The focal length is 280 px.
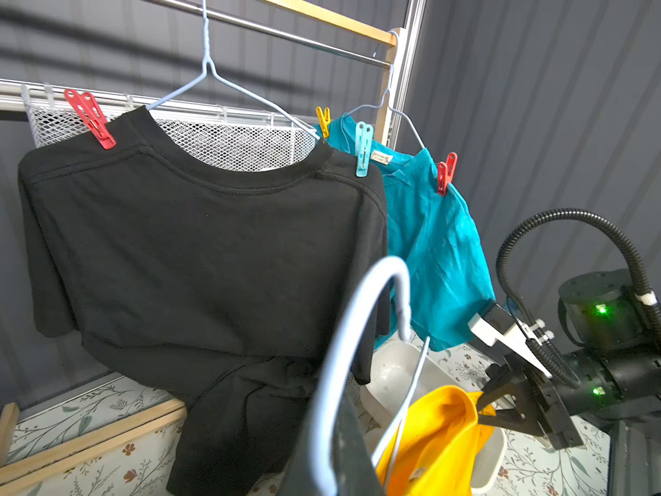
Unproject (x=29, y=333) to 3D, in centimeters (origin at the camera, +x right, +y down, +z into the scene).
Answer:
(-47.9, 12.8, 43.7)

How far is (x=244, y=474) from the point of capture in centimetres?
40.5

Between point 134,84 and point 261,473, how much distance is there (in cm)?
57.1

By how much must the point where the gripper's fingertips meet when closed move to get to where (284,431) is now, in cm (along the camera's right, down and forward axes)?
(-7.6, 22.9, 35.8)

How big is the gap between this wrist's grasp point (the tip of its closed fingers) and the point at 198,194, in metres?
0.286

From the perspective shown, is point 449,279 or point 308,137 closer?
point 449,279

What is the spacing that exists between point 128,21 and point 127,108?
0.109 metres

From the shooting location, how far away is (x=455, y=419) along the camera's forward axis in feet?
1.070

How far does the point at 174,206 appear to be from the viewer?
317mm

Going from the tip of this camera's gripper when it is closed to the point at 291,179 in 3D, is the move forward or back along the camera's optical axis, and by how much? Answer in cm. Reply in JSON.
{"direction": "forward", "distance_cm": 22.4}

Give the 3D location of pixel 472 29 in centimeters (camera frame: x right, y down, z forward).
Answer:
(33.0, -47.8, 65.1)

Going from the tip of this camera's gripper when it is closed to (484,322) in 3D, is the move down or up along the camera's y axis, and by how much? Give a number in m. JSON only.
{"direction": "down", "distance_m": 0.033}

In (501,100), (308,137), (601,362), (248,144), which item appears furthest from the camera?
(501,100)

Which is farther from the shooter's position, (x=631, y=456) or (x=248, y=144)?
(x=631, y=456)

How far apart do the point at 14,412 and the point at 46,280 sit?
29.3cm

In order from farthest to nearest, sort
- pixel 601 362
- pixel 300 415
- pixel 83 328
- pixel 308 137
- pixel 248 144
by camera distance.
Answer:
1. pixel 308 137
2. pixel 300 415
3. pixel 248 144
4. pixel 83 328
5. pixel 601 362

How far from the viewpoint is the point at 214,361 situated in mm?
425

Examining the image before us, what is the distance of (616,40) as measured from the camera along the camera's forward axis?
0.498 metres

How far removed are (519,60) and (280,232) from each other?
642 millimetres

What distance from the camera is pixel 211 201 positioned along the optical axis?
31.8cm

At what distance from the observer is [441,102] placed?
73.5 cm

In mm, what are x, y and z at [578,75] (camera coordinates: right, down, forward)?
(478, -312, 541)

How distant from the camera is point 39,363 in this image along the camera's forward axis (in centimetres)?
46.1

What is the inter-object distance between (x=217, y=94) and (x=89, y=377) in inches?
21.79

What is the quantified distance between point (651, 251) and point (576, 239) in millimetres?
106

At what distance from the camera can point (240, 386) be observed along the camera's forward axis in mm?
443
